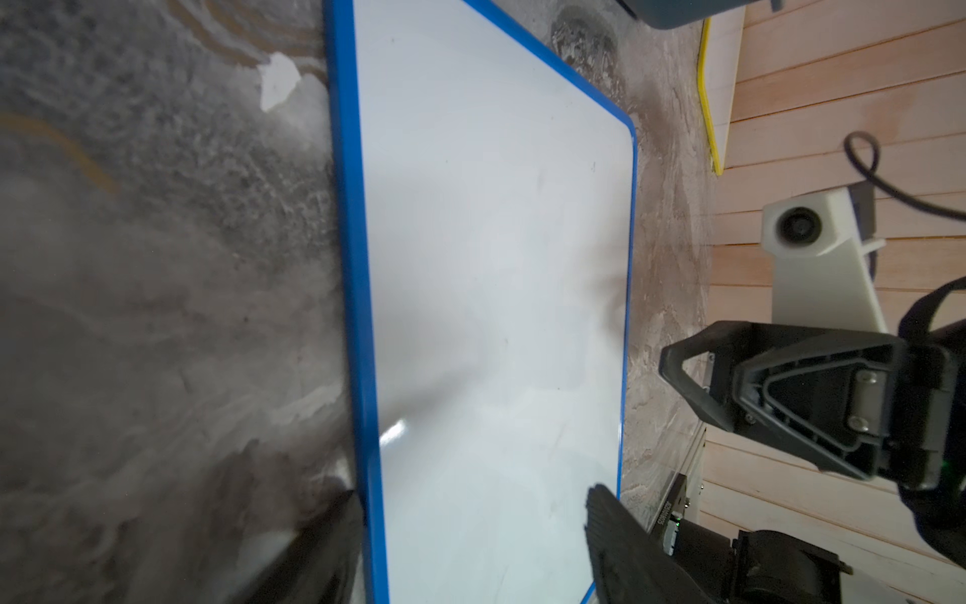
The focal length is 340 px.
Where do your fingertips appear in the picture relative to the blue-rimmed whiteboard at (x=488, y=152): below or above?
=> The fingertips appear below the blue-rimmed whiteboard at (x=488, y=152) in the picture.
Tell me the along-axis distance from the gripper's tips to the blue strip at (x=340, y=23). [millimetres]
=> It's 41 mm.
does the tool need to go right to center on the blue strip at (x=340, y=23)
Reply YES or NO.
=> NO
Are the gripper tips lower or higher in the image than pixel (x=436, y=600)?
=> The gripper tips are higher in the image.
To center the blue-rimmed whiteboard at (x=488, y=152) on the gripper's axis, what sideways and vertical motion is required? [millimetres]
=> Move 5 mm right and 80 mm up.
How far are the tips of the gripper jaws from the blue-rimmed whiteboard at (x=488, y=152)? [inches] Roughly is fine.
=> Around 4 in, I'd say.
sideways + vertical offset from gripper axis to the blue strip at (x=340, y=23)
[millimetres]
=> It's 33 mm left and 109 mm up in the gripper's frame.
